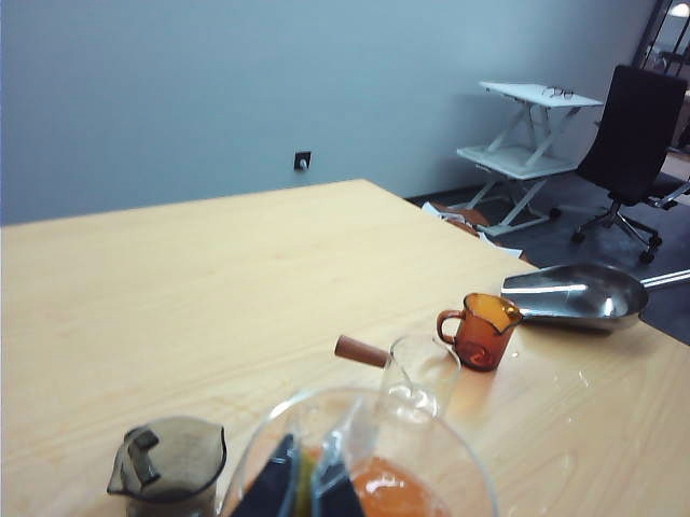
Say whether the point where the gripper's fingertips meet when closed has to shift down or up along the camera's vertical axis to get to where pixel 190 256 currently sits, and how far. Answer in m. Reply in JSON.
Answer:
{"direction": "up", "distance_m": 0.042}

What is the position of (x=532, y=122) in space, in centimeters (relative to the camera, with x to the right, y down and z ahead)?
(102.9, -79.8, 284.4)

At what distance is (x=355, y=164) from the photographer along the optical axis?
2474mm

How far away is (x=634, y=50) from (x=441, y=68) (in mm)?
2196

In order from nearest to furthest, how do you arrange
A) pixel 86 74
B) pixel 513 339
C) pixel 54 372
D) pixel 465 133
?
1. pixel 54 372
2. pixel 513 339
3. pixel 86 74
4. pixel 465 133

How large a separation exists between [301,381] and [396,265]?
27.2cm

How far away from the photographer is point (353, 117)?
232.0 centimetres

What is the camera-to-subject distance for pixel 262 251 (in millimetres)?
630

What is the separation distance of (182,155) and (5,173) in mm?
563

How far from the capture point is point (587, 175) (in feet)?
9.567

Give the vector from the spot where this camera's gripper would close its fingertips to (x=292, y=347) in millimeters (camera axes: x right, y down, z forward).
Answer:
(-50, 47, 378)

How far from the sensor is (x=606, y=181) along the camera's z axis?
278.6 centimetres

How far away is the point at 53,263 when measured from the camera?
52.6 cm

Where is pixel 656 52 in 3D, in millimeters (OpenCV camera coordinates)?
(2428, -1673, 3943)

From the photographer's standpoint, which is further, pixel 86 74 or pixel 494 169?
pixel 494 169

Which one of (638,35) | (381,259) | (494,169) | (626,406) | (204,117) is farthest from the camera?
(638,35)

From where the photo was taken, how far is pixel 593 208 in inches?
125.69

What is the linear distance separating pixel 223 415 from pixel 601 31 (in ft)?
12.690

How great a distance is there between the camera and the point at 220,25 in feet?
5.605

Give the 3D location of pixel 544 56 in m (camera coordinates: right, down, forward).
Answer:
(1.190, -1.270, 3.069)

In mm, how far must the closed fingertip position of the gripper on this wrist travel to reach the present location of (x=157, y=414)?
322

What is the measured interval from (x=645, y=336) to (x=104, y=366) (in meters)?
0.608

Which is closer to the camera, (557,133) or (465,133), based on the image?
(557,133)

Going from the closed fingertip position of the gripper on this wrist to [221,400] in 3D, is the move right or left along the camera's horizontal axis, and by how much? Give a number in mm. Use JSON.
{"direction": "left", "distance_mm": 98}

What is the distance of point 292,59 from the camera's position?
196.2 centimetres

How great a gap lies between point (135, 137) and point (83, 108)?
7.35 inches

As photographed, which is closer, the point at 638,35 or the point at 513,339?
the point at 513,339
